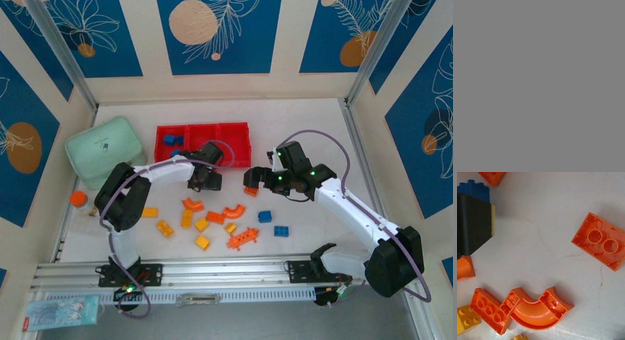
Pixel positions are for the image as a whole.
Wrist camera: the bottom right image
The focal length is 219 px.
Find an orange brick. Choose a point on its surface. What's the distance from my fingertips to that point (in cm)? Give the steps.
Where the fingertips would meet: pixel (522, 339), depth ≈ 9.4 cm
Orange brick: pixel (604, 242), depth ≈ 19.0 cm
Ahead = object depth - fingertip depth = 19.0 - 9.4 = 9.6 cm
Right of the fingertips ≈ 7.2 cm
Down from the fingertips ≈ -5.0 cm
Total distance = √(ahead² + right² + down²) = √(9.6² + 7.2² + (-5.0)²) = 13.0 cm
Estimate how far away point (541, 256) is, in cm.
25.0
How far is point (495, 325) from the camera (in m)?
0.283
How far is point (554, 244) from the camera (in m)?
0.240
